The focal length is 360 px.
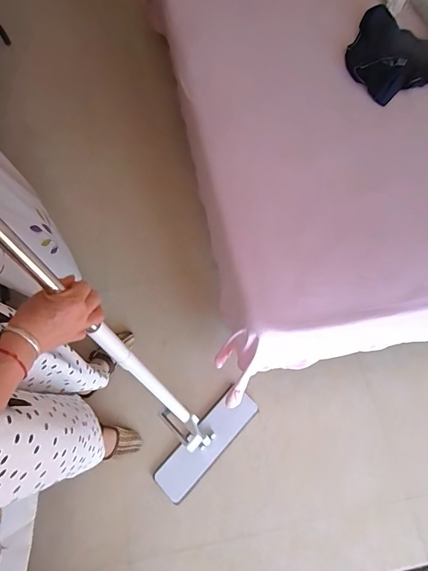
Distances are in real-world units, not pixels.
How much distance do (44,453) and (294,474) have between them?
2.474 feet

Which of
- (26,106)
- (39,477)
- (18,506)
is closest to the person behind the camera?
(39,477)

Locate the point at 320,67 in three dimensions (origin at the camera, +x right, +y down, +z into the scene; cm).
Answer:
(36.3, -74.6, 116.1)

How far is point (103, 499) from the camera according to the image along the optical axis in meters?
1.085

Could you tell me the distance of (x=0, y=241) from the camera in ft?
1.277

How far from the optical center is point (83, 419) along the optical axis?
0.822 meters

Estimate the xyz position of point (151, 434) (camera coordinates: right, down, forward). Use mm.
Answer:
(-191, 443, 1138)

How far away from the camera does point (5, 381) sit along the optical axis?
382 millimetres

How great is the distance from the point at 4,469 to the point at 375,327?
2.502 ft

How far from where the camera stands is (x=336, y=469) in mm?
1098

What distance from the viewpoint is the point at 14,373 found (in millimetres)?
393

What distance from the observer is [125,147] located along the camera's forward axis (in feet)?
6.876

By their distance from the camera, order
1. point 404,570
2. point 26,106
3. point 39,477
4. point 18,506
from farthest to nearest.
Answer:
point 26,106 > point 404,570 > point 18,506 > point 39,477

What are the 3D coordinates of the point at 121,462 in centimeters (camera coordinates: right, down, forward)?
(-27.2, 51.4, 111.7)

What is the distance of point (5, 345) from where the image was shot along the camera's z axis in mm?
419

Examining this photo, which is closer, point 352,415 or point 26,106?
point 352,415

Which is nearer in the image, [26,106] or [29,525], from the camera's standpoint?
[29,525]

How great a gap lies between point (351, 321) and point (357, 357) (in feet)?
1.465

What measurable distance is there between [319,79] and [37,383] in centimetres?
124.9

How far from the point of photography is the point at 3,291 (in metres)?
0.973

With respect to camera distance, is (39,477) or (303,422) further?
(303,422)

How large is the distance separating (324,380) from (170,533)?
0.617 metres

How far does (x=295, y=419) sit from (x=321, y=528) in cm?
27.4
